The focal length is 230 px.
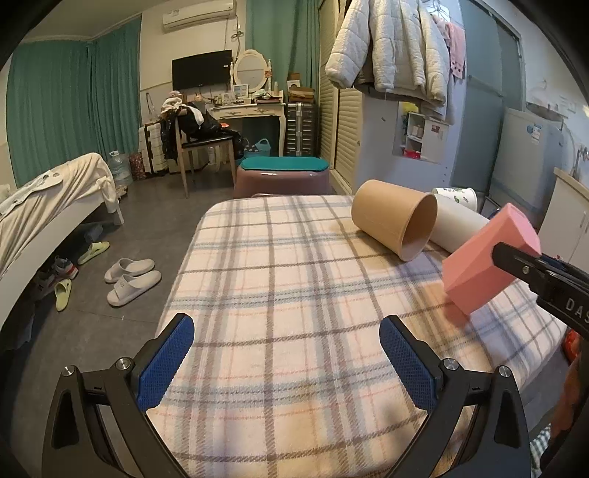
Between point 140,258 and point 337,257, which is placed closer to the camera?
point 337,257

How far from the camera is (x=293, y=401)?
0.424 ft

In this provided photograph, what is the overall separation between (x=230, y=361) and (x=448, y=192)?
411 millimetres

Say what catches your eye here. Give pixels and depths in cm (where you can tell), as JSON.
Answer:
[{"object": "pink cup", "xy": [485, 253]}, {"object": "tablecloth", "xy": [276, 294], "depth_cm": 21.2}, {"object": "brown paper cup", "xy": [394, 224], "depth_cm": 22.2}]

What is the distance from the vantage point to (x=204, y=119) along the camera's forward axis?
1449 millimetres

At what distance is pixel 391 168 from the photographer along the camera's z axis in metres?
1.16

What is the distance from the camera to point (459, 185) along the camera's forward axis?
4.115 ft

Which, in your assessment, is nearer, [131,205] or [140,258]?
[140,258]

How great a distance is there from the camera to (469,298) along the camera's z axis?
0.488 feet

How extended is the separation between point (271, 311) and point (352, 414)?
0.365 ft

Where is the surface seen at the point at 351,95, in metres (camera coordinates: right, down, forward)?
(0.467, -1.127, 1.295)

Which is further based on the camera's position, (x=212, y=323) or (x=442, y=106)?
(x=442, y=106)

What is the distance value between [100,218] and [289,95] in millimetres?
2054

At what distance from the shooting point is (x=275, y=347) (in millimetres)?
165

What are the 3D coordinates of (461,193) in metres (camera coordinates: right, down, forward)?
(0.314, -0.104, 0.304)

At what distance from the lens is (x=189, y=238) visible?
4.014 ft

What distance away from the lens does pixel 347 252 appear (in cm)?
26.4

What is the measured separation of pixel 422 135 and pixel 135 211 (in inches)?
87.80
